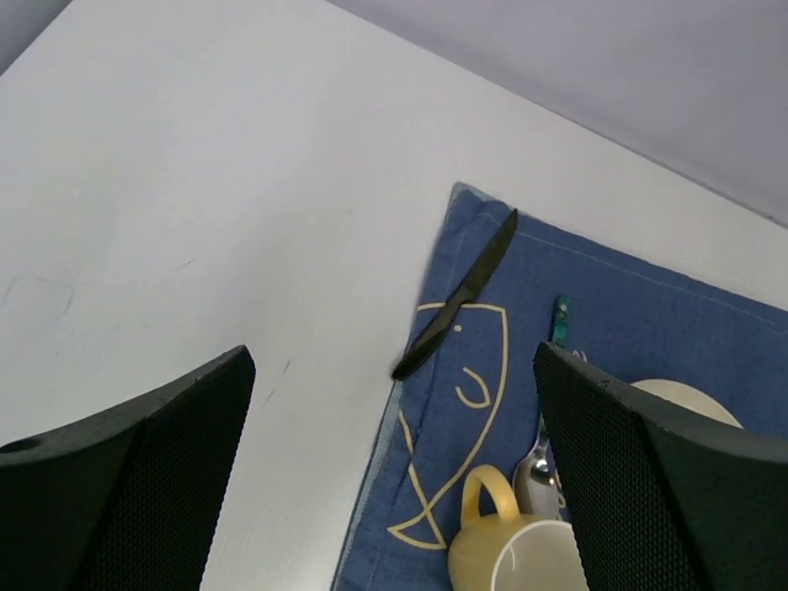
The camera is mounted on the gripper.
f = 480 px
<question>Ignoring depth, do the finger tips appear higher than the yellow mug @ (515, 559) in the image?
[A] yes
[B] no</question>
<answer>[A] yes</answer>
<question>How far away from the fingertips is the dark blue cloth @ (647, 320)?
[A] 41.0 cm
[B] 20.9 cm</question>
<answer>[A] 41.0 cm</answer>
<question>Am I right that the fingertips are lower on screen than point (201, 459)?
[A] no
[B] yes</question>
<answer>[A] no</answer>
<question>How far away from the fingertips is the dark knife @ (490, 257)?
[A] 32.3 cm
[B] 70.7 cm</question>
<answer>[A] 32.3 cm</answer>
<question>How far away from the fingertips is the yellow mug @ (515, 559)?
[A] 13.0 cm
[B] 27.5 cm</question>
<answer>[B] 27.5 cm</answer>
